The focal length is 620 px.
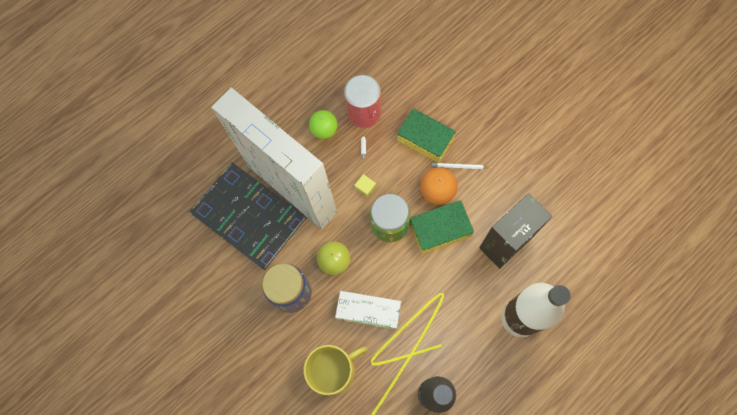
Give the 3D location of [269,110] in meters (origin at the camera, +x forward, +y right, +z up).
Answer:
(1.371, -0.221, 0.215)

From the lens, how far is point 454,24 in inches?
55.79

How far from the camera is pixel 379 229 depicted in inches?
47.31

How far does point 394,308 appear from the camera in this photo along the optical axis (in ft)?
3.933

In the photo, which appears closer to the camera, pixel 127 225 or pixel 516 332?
pixel 516 332

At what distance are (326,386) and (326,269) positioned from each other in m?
0.225

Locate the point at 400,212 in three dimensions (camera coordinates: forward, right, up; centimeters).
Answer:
(119.1, 6.1, -1.0)

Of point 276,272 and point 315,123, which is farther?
point 315,123

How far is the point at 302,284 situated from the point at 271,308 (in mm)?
144

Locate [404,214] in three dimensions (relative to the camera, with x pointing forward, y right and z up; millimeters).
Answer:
(1190, 69, -14)

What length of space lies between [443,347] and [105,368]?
0.671 meters

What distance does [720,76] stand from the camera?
1.357 m

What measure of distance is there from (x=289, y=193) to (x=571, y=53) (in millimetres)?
712

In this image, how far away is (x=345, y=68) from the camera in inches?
54.88

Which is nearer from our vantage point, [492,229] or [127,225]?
[492,229]

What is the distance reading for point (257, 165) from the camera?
3.961 ft

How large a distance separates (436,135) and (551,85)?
29.6cm

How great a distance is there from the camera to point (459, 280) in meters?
1.248

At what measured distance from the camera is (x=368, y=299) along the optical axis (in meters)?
1.206

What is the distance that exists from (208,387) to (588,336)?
751 millimetres

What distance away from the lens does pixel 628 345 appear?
1200 mm
